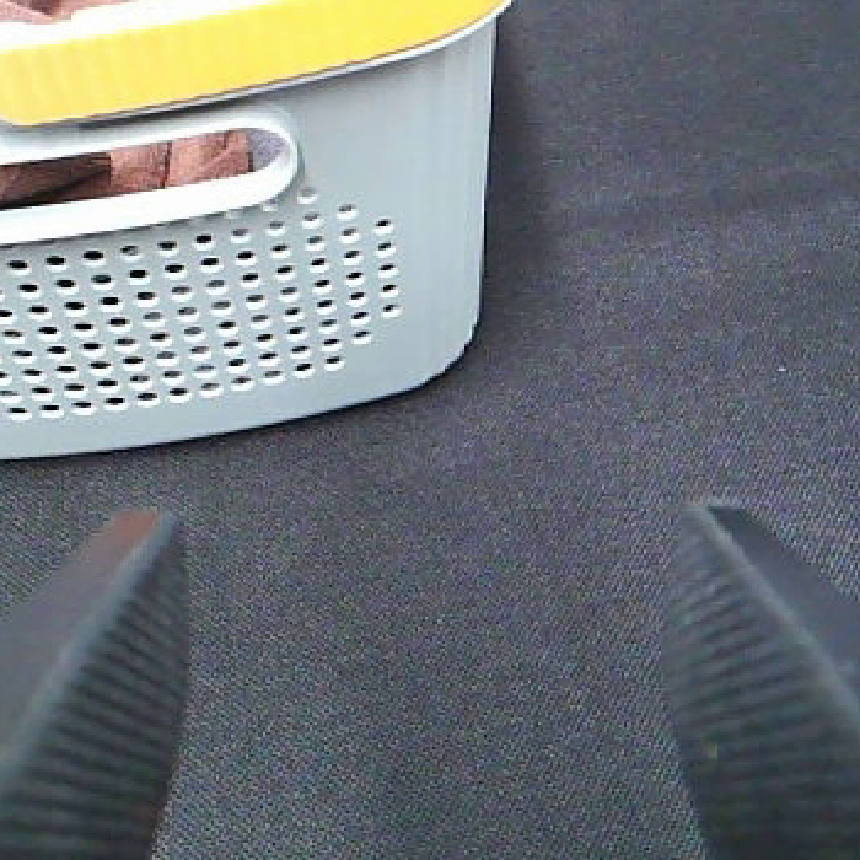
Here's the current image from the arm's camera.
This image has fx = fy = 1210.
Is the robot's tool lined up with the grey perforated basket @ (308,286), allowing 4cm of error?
no
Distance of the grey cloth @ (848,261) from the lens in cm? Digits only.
46
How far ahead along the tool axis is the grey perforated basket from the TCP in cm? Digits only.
24
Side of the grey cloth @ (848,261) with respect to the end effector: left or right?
right
